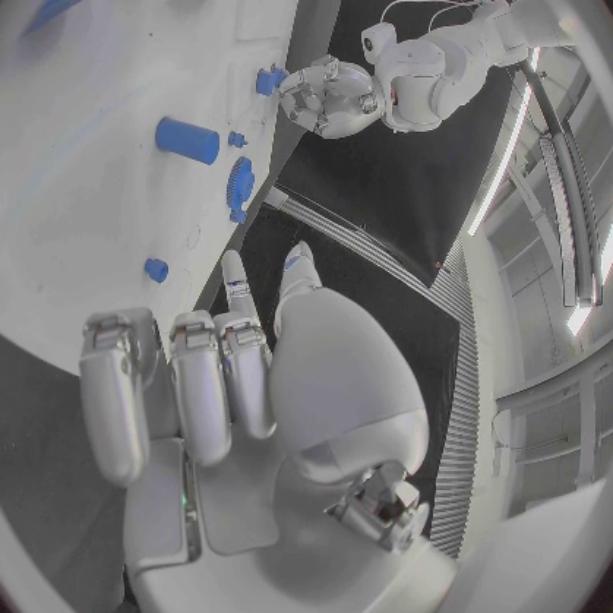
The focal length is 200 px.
Is pixel 207,288 at a shallower depth than pixel 442,392? Answer: yep
Is pixel 261,189 at a shallower depth than pixel 389,268? Answer: yep
Is pixel 427,401 at a shallower depth than pixel 148,103? Answer: nope
Could you work out the distance between pixel 278,189 and pixel 207,288? Report lengths in centimeters. Answer: Straight line: 98.9 centimeters.
Pixel 278,189 — depth? Report lengths in centimeters. Answer: It's 110.6 centimeters away.
Using depth, how far is pixel 442,392 from pixel 427,401? Report lengths in centimeters. Answer: About 14.2 centimeters, straight-line.
